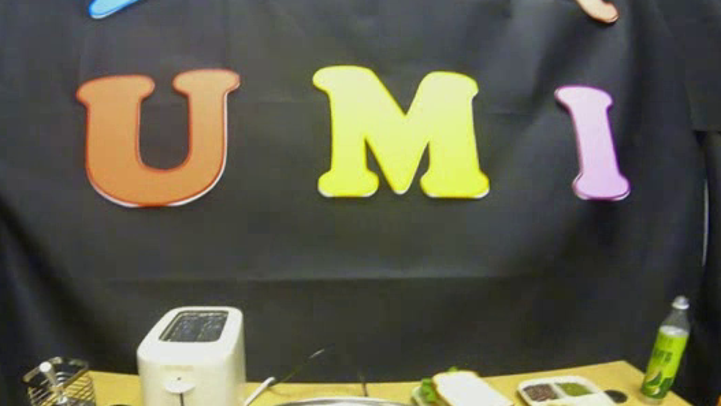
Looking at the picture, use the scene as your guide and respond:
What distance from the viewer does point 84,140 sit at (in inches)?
26.48

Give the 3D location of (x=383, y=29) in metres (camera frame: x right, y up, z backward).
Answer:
(0.068, 0.405, -0.842)

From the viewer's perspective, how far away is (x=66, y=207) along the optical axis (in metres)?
0.650

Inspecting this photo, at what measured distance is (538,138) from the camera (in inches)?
33.71

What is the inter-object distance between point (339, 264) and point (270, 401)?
293 mm

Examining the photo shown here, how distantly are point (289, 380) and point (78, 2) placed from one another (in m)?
0.970

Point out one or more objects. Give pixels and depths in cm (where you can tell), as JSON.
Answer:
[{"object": "divided snack tray", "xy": [565, 399], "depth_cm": 55.2}, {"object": "sandwich plate", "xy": [469, 397], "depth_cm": 56.0}, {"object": "wire utensil holder", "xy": [60, 397]}, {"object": "green bottle", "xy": [665, 349]}, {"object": "white toaster", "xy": [189, 373], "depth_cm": 41.4}]

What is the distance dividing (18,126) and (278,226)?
555 millimetres

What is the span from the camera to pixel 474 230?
820 millimetres

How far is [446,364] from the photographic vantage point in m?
0.792

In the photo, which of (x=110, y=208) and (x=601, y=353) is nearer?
(x=110, y=208)

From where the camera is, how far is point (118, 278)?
26.14 inches

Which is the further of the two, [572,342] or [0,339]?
[572,342]

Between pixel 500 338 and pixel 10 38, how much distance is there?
4.042ft

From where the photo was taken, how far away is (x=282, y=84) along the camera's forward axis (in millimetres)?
780

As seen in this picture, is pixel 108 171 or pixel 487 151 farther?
pixel 487 151

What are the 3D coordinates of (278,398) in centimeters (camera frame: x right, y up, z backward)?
(-11.5, -33.9, -60.0)

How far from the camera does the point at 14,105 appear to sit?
639 millimetres
